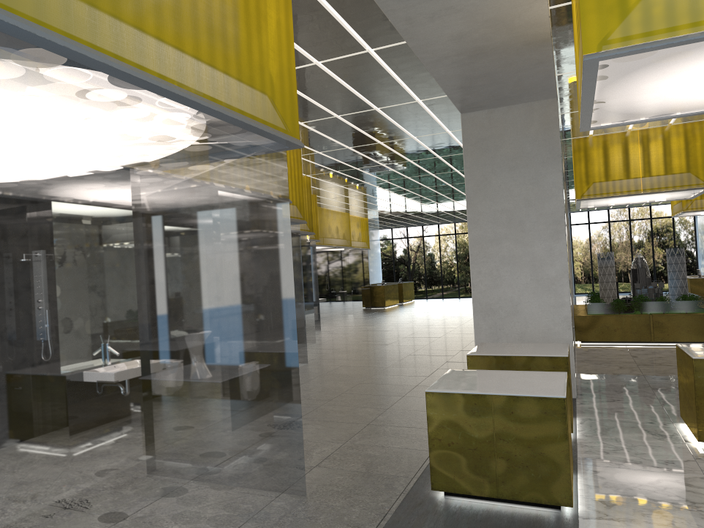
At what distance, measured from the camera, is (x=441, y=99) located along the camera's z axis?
13730mm

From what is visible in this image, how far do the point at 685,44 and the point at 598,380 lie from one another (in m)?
9.50

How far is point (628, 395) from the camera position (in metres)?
12.6

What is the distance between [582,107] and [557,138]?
15.8 ft

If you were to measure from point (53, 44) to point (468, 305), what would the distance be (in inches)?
1572

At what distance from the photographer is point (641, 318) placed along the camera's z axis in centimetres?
1975

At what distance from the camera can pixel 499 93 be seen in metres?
11.7

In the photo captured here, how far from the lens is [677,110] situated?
857 cm

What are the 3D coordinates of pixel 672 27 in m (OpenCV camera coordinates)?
(2.47, -1.88, 5.79)

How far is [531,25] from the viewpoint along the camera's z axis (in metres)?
8.52

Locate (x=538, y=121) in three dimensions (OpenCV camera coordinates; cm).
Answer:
(325, -258, 1252)

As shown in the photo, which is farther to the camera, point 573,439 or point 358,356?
point 358,356

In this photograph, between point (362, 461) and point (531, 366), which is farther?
point (531, 366)

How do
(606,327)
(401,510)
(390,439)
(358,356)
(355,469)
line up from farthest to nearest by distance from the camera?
(606,327) > (358,356) > (390,439) > (355,469) > (401,510)

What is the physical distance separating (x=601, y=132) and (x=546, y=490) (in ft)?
48.1

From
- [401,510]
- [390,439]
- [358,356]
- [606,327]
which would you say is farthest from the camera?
[606,327]

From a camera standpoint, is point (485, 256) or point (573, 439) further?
point (485, 256)

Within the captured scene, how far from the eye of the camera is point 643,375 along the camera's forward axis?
14.7m

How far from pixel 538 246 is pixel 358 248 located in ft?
90.0

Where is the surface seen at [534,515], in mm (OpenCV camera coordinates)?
(1684, 2434, 6601)

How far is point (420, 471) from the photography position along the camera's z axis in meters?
7.91

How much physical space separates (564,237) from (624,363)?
5401 mm

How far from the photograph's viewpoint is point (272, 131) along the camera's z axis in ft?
20.5
